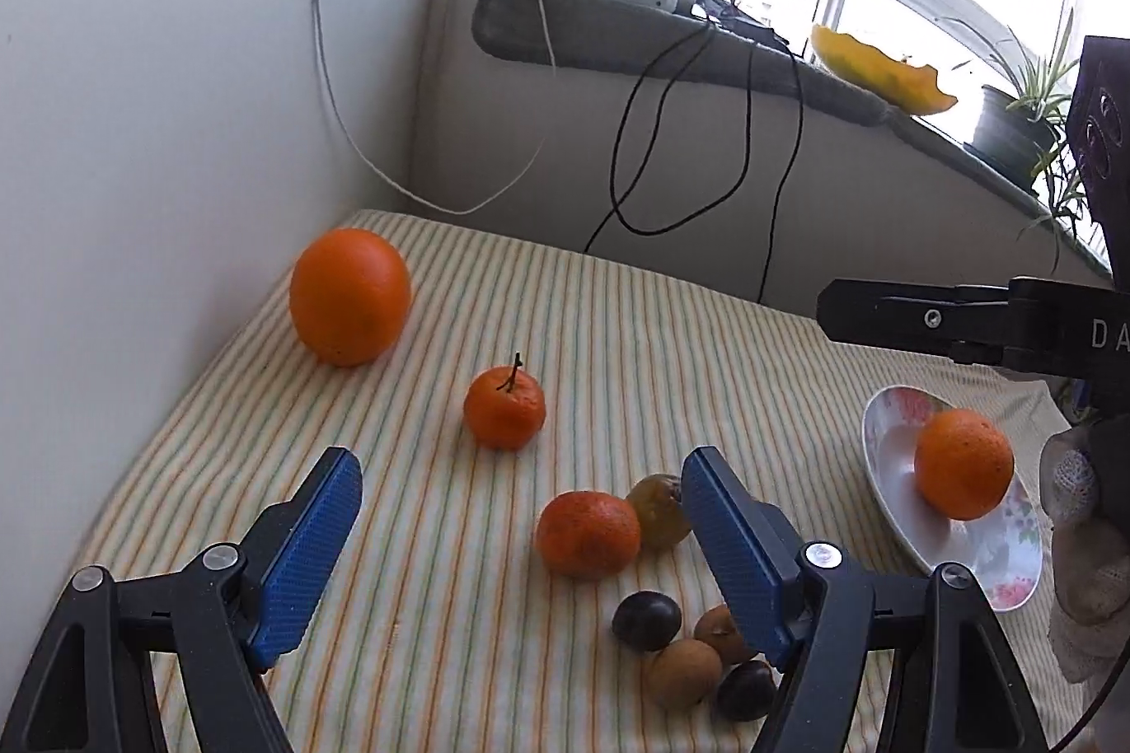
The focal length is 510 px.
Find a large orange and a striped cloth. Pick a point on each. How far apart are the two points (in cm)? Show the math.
Large orange: at (350, 293), depth ≈ 22.7 cm
Striped cloth: at (460, 691), depth ≈ 13.6 cm
Difference across the image ≈ 14.9 cm
Depth difference = 22.7 - 13.6 = 9.1 cm
Total distance = sqrt(difference across the image^2 + depth difference^2) = sqrt(14.9^2 + 9.1^2) = 17.5 cm
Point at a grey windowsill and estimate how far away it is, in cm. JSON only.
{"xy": [597, 33], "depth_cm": 40.8}
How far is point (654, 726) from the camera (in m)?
0.13
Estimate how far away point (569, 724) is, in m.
0.13
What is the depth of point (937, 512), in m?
0.22
